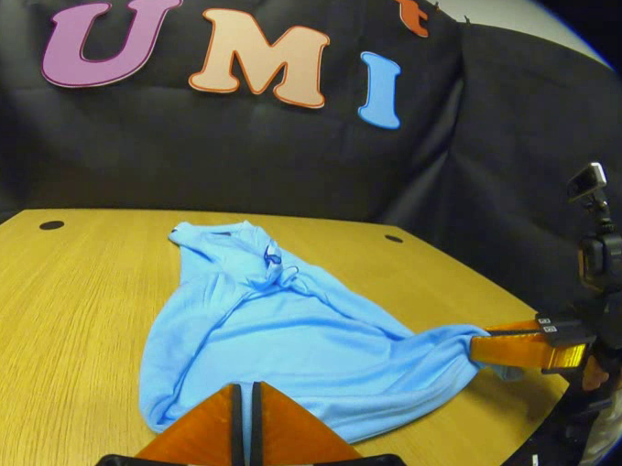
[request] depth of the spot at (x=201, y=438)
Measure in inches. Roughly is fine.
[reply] 3 inches
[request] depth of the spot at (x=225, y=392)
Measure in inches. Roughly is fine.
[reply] 4 inches
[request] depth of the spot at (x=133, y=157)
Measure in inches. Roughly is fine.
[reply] 21 inches
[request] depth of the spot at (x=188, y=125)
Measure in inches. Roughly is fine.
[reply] 23 inches
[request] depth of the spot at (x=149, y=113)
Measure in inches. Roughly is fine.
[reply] 21 inches
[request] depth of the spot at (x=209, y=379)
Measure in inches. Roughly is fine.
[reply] 8 inches
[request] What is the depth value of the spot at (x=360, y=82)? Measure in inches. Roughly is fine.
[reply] 28 inches
